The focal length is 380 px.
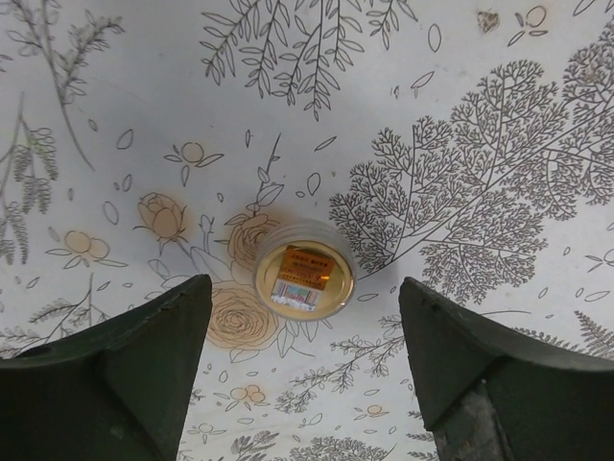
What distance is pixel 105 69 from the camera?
118 millimetres

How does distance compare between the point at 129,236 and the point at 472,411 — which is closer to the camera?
the point at 472,411

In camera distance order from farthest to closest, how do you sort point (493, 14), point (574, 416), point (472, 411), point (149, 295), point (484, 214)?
point (149, 295), point (484, 214), point (493, 14), point (472, 411), point (574, 416)

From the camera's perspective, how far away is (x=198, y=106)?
0.12m

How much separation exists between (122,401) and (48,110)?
0.336ft

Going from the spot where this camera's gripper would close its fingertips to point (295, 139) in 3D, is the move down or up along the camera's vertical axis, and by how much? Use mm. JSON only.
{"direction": "up", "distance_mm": 52}

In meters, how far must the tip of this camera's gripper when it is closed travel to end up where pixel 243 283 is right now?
0.03

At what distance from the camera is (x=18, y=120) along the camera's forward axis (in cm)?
12.7

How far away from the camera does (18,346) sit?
17.9 cm

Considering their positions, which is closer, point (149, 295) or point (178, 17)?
point (178, 17)

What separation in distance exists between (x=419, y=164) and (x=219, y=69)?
7.5cm

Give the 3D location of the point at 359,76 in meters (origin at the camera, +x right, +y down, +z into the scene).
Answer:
(0.016, -0.050, 0.118)

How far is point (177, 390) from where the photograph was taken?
4.34 inches

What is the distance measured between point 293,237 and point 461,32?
8.5cm

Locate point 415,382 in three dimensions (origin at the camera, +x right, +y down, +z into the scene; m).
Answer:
(0.036, 0.050, 0.125)

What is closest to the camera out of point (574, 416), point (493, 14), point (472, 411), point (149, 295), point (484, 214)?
point (574, 416)

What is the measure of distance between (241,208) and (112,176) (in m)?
0.05

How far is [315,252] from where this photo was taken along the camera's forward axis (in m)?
0.13

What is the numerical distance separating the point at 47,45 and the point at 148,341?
98 mm

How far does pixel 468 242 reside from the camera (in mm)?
148

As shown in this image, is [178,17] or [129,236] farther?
[129,236]

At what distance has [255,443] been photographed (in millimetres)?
216

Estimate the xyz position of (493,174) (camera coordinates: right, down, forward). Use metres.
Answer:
(0.067, -0.021, 0.134)

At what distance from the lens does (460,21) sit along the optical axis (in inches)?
4.35

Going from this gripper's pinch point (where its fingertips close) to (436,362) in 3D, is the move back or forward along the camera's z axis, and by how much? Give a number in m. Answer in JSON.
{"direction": "back", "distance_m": 0.045}

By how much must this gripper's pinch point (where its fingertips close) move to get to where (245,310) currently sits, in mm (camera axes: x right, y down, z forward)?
(-26, 15, 17)

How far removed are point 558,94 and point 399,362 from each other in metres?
0.13
